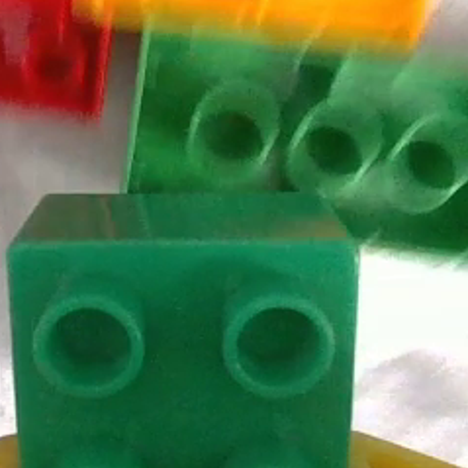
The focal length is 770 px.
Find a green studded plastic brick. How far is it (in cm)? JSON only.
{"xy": [183, 322], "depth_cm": 7.0}
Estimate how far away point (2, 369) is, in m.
0.146
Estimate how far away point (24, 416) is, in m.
0.072
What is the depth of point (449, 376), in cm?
15.3
